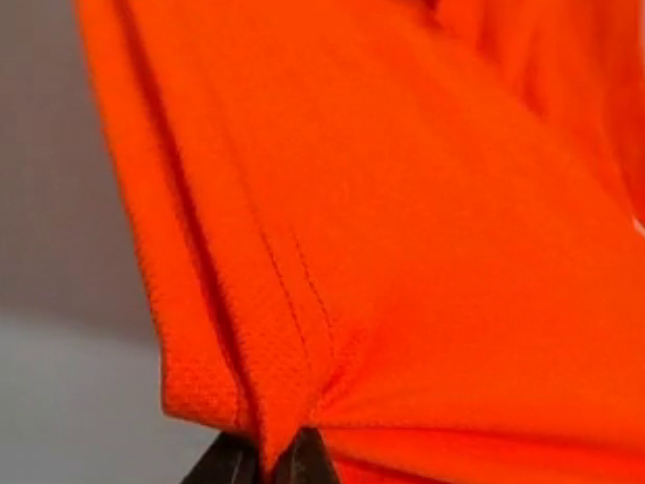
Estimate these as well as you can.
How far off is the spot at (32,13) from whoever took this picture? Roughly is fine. 36 centimeters.
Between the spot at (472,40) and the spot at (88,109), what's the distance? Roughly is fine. 20 centimeters.
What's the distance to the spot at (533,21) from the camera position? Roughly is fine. 48 centimeters.
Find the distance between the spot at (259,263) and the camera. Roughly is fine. 16 centimeters.
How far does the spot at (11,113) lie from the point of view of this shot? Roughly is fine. 36 centimeters.
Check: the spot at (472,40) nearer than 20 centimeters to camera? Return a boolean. False
